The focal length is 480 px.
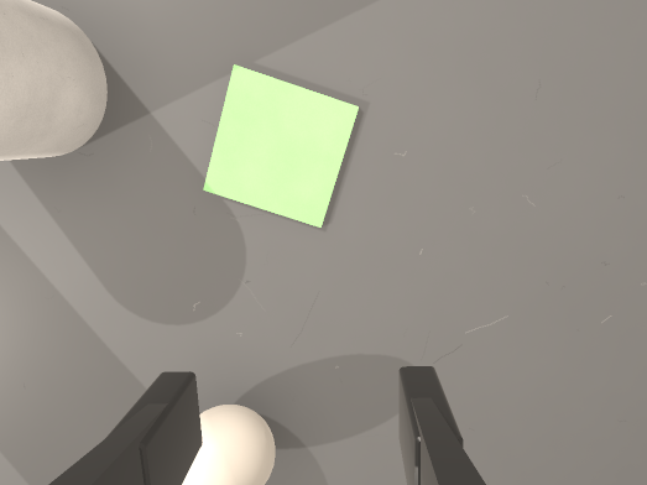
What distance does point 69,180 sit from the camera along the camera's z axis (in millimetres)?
276

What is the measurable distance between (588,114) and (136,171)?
24.6 centimetres

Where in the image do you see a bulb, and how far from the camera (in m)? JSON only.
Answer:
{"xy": [229, 458], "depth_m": 0.251}

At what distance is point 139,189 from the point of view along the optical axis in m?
0.275

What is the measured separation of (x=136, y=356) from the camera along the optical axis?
0.298 m

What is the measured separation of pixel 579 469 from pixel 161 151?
0.321 meters

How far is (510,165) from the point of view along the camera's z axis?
0.257 meters

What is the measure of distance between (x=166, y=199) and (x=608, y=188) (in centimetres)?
24.5

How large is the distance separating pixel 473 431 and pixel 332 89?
0.222 metres

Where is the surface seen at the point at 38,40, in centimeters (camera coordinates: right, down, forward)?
(-12.0, -8.5, 21.3)

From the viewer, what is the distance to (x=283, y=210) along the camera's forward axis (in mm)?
268

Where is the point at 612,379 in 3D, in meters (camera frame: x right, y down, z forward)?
(0.176, 0.083, 0.279)

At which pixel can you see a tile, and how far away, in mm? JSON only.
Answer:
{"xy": [278, 146], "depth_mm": 261}

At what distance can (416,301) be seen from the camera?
277mm

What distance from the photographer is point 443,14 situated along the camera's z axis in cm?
24.3

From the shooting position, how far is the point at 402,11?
0.802ft
